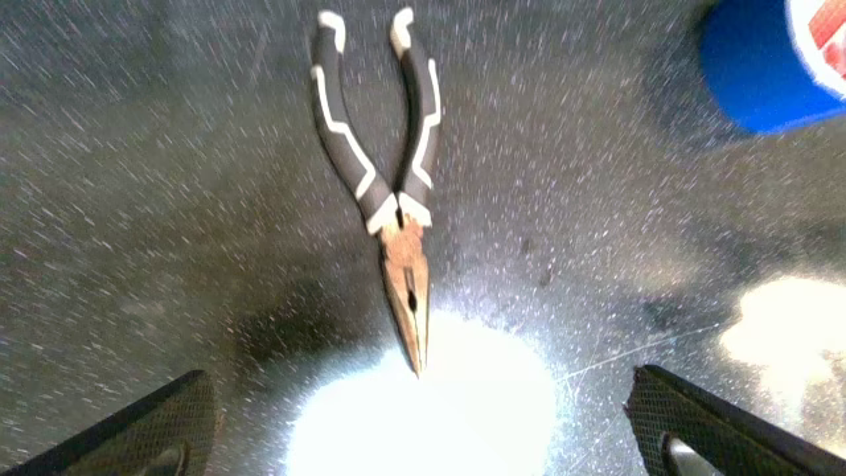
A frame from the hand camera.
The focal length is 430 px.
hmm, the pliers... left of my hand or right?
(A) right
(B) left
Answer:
(B)
